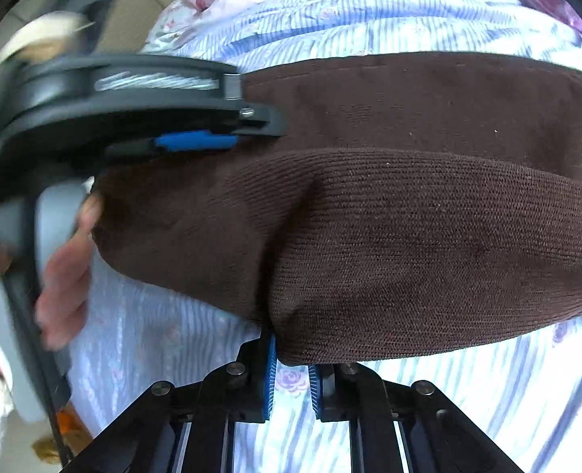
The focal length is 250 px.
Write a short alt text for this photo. Gripper at folded brown fabric
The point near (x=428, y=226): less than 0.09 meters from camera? Yes
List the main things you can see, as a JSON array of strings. ["brown ribbed fabric", "striped floral sheet", "black gripper fingers", "another black device", "person's fingers"]
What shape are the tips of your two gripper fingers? Flat, narrow and roughly rectangular
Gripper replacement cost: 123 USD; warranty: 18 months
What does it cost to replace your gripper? Replacing the gripper costs 123 USD.
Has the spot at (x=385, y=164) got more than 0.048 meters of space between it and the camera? Yes
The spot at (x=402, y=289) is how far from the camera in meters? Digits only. 0.075
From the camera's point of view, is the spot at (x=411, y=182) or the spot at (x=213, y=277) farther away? spot at (x=213, y=277)
